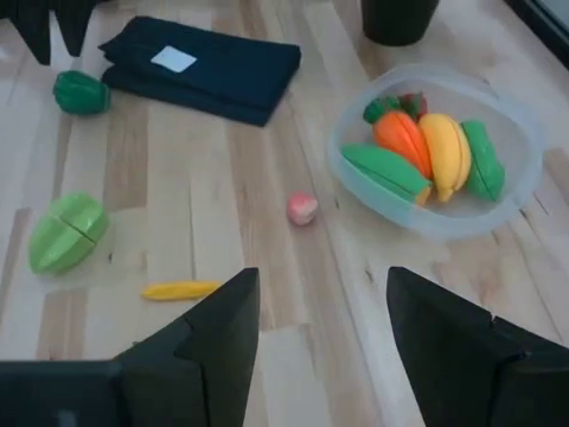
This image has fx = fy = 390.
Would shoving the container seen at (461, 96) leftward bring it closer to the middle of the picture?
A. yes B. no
A
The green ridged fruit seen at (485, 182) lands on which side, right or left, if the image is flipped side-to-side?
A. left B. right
A
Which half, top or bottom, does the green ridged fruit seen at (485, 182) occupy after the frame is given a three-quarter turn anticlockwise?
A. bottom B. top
A
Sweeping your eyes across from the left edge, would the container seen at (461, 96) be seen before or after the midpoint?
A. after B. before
A
